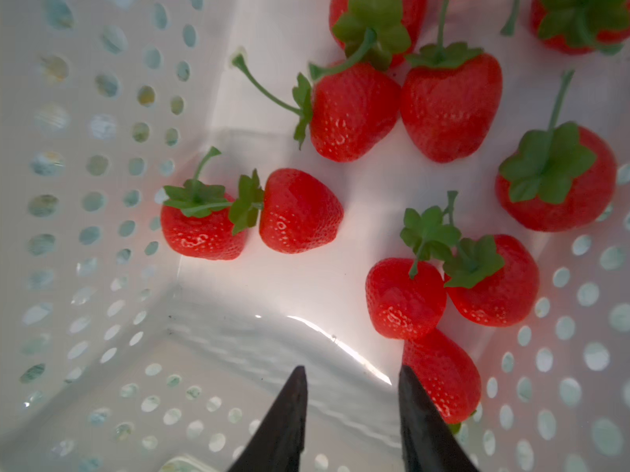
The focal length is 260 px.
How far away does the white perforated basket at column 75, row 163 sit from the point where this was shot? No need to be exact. 4 in.
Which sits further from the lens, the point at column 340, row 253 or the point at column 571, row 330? The point at column 340, row 253.
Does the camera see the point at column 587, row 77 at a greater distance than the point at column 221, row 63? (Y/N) N.
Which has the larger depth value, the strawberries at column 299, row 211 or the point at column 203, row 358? The point at column 203, row 358.
